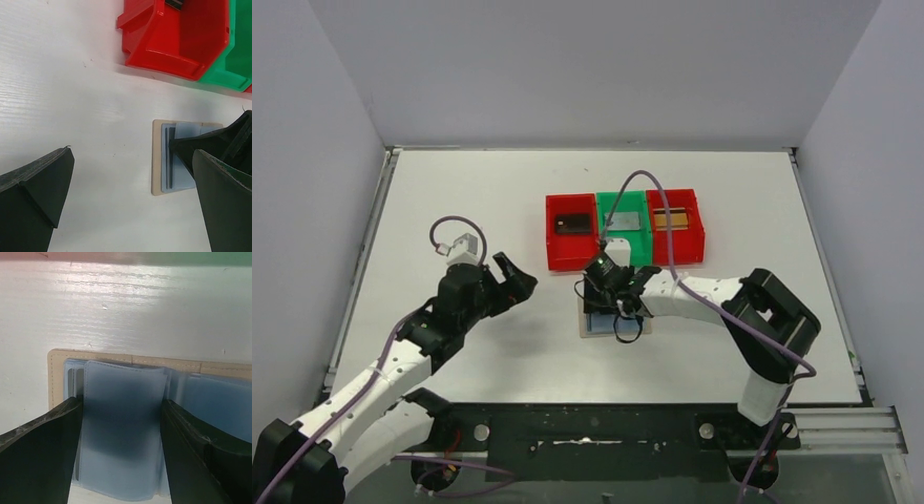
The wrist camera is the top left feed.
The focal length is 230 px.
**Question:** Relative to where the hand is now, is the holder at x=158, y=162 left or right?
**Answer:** Right.

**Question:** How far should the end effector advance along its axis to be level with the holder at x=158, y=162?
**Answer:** 81 mm.

